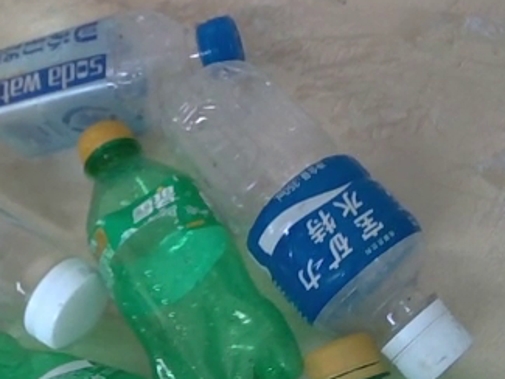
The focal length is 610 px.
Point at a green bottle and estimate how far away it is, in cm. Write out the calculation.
Position in the image: (221, 348)
Edges: (116, 302), (233, 244)
Apparent span = sqrt((233 - 116)**2 + (302 - 244)**2) = 131 px
Actual span ~ 5.7 cm
Depth = focal length * actual span / apparent span = 610 * 5.7 / 131 = 26.5 cm
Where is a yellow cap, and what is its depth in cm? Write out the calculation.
Position in the image: (345, 361)
Edges: (308, 375), (378, 351)
Apparent span = sqrt((378 - 308)**2 + (375 - 351)**2) = 74 px
Actual span ~ 2.9 cm
Depth = focal length * actual span / apparent span = 610 * 2.9 / 74 = 23.9 cm
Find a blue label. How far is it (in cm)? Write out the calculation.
Position in the image: (333, 219)
Edges: (272, 275), (380, 184)
Apparent span = sqrt((380 - 272)**2 + (275 - 184)**2) = 141 px
Actual span ~ 5.8 cm
Depth = focal length * actual span / apparent span = 610 * 5.8 / 141 = 25.1 cm
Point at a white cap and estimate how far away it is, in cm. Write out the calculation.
Position in the image: (421, 351)
Edges: (399, 371), (455, 320)
Apparent span = sqrt((455 - 399)**2 + (371 - 320)**2) = 76 px
Actual span ~ 2.9 cm
Depth = focal length * actual span / apparent span = 610 * 2.9 / 76 = 23.3 cm
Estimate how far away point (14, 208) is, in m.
0.36
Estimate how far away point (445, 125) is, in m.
0.30
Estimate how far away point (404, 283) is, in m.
0.24
